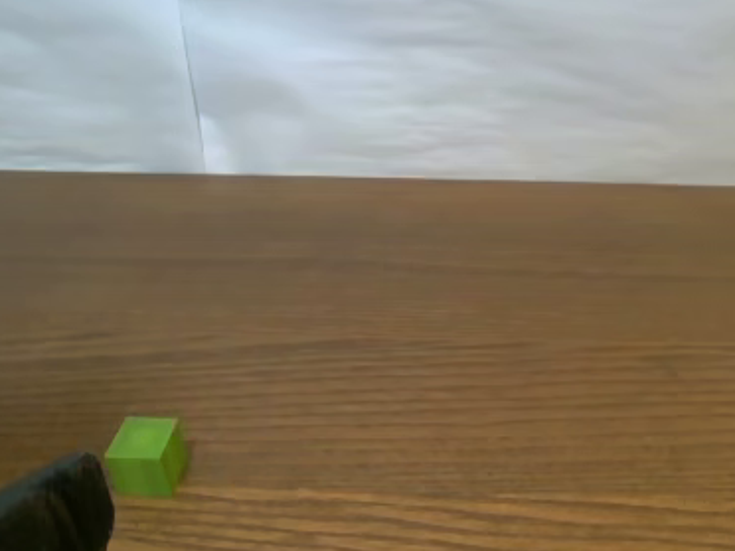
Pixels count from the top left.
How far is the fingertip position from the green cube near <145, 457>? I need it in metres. 0.245 m
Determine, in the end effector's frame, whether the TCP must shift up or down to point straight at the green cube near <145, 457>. down
